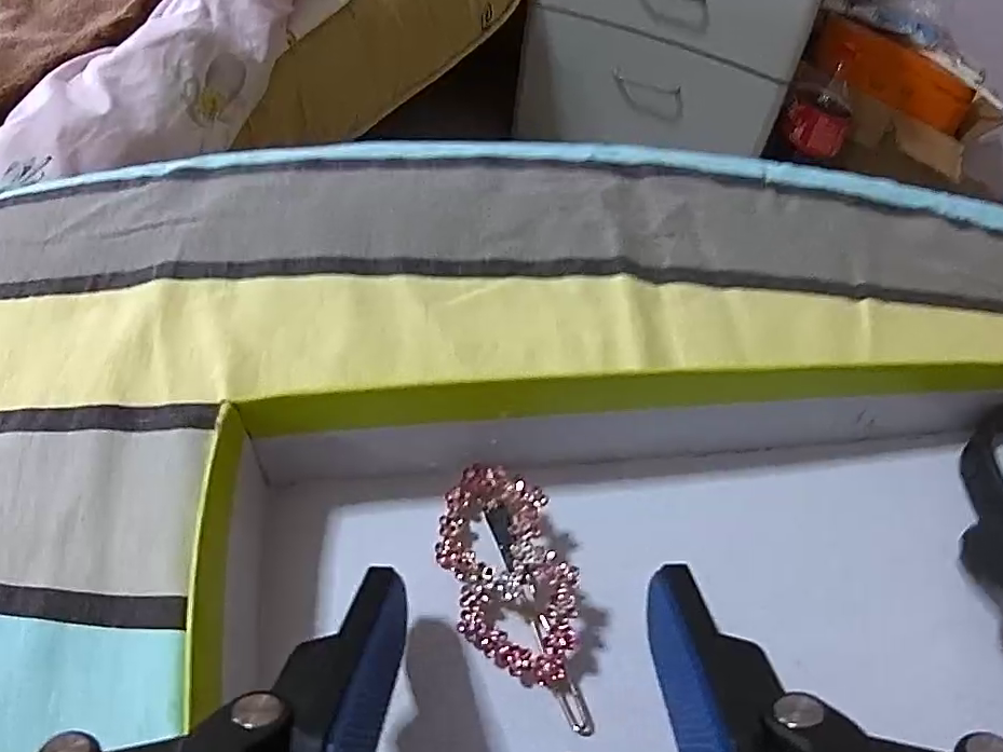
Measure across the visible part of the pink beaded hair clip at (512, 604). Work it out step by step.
Real span ≈ 2.7 cm
Edges: (458, 621), (576, 586)
Span in the image = √((576 - 458)² + (621 - 586)²) = 123 px
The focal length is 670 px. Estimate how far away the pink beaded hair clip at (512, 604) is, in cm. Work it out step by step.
Depth = focal length × real span / span in the image = 670 × 2.7 / 123 = 14.7 cm
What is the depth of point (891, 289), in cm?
21.6
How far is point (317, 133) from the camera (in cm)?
59.1
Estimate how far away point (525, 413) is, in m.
0.140
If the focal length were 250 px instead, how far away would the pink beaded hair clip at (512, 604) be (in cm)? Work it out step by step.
Depth = focal length × real span / span in the image = 250 × 2.7 / 123 = 5.5 cm
